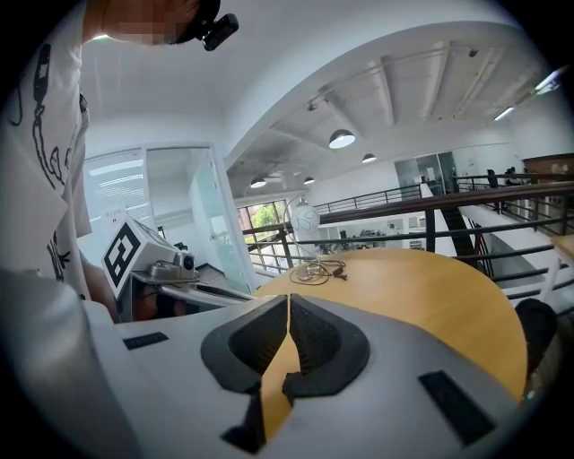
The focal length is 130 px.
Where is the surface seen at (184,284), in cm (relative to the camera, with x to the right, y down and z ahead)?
(-11.7, 6.2, 12.4)

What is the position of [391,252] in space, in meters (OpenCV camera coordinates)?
(0.568, 0.128, 0.639)

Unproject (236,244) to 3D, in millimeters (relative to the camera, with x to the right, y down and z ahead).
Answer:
(-739, 213, 1835)

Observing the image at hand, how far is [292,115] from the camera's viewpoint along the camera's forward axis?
2.96m

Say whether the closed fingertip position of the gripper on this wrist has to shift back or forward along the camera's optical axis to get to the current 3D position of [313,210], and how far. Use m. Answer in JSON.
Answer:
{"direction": "forward", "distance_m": 0.462}

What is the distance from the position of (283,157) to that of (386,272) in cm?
525.2

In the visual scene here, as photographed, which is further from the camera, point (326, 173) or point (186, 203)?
point (326, 173)

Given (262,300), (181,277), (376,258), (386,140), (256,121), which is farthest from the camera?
(386,140)

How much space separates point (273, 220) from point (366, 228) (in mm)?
3917

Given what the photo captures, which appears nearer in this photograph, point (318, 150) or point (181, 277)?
point (181, 277)

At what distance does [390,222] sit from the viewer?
4.97 meters

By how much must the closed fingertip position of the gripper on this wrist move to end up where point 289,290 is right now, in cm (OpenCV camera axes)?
(1.0, 23.0, 49.2)

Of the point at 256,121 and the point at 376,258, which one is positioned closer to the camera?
the point at 376,258

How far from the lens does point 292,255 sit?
61.51 inches

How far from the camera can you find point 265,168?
15.477ft

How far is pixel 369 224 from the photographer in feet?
16.84

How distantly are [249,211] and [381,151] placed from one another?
5871 millimetres

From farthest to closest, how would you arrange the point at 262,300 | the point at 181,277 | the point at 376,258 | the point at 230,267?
the point at 230,267, the point at 376,258, the point at 181,277, the point at 262,300

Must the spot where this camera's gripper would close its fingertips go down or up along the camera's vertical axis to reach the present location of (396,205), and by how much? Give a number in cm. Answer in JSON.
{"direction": "up", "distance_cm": 20.8}

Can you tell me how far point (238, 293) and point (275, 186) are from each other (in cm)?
553.7

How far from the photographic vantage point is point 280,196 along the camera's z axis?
5.53 meters

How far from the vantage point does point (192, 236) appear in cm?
352.6

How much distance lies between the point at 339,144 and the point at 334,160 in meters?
3.11

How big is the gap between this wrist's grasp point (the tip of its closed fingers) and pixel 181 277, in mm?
121

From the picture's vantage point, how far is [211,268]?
3557 millimetres

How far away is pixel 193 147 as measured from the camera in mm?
1518

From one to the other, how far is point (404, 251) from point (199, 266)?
460.0cm
